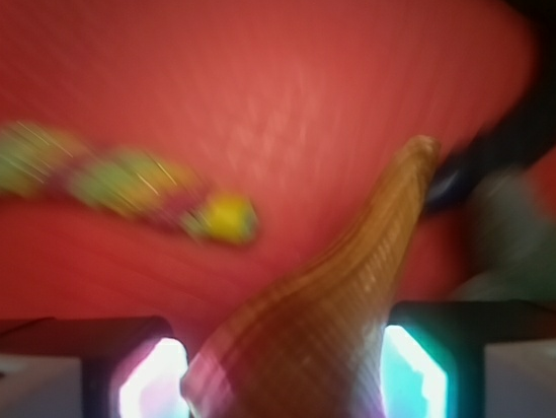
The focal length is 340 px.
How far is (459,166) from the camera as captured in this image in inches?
3.70

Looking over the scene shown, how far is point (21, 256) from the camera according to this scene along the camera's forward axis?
0.099 m

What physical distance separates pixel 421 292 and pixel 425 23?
8.7cm

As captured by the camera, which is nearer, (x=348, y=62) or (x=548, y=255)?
(x=548, y=255)

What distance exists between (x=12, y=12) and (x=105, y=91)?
0.046 metres

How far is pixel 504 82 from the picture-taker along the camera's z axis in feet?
0.358

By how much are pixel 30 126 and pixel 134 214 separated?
0.048 m

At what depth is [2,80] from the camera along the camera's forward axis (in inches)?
3.92

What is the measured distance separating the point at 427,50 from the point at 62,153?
0.381 ft

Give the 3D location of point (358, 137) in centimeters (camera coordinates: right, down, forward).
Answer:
(2.5, -2.3, 10.6)

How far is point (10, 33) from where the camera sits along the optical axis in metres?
0.100

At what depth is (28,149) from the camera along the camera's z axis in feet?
0.282

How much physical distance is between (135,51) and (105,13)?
1.7 centimetres

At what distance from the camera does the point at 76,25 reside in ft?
0.332

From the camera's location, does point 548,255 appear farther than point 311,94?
No

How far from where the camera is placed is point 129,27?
0.102 meters

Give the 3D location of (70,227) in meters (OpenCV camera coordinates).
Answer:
(-0.065, 0.006, 0.100)

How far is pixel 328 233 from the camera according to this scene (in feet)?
0.343

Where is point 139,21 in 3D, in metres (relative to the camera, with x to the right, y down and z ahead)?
(-0.044, -0.060, 0.102)

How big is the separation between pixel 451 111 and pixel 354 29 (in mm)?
41
